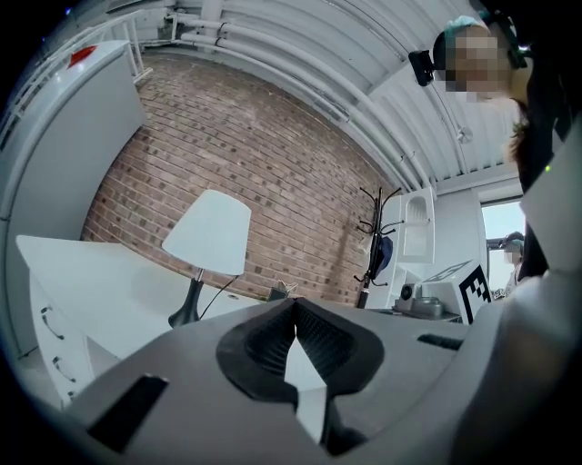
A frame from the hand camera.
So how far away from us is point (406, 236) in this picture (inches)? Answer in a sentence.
Its depth is about 37.5 inches.
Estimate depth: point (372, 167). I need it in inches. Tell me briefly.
Depth: 58.1 inches.
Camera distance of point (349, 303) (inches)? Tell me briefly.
43.5 inches from the camera.
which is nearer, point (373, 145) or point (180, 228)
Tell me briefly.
Point (180, 228), it seems.
